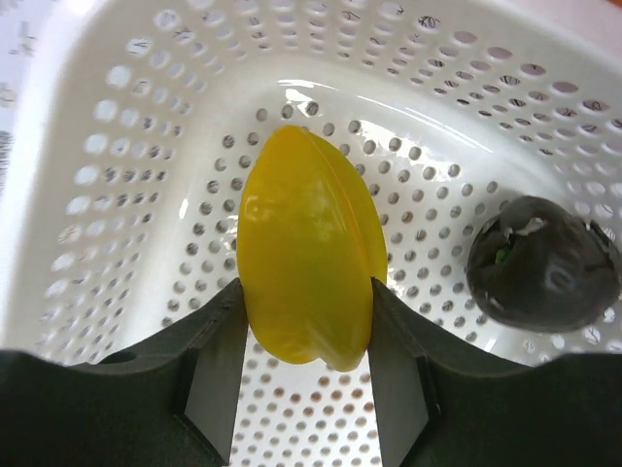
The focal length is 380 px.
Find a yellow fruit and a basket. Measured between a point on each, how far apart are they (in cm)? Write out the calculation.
Yellow fruit: at (312, 250), depth ~ 11.8 cm
Basket: at (463, 107), depth ~ 16.5 cm
Difference in the image plane ~ 8.9 cm
Depth difference = 16.5 - 11.8 = 4.7 cm
Straight-line distance = sqrt(difference in the image plane**2 + depth difference**2) = sqrt(8.9**2 + 4.7**2) = 10.1 cm
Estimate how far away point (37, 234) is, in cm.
11.9
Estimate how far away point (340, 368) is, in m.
0.14
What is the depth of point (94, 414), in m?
0.05
